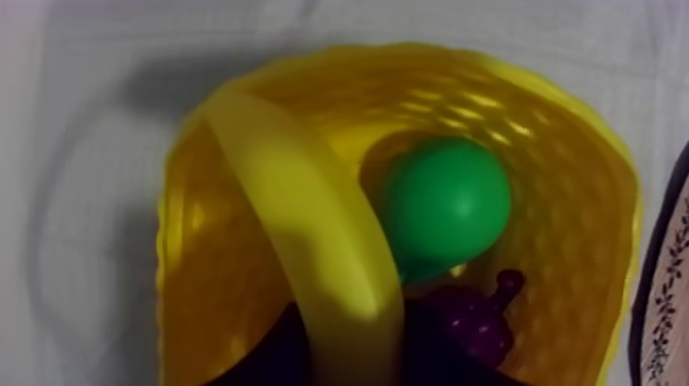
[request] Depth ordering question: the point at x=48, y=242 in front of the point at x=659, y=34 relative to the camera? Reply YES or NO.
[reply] NO
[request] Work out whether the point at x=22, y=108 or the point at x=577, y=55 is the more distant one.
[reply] the point at x=22, y=108
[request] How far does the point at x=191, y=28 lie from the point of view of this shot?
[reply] 25.1 centimetres
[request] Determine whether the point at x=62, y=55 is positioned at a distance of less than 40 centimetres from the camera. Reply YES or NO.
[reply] YES
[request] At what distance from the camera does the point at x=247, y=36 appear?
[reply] 24.6 centimetres
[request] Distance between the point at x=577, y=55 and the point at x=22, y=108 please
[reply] 45.1 centimetres
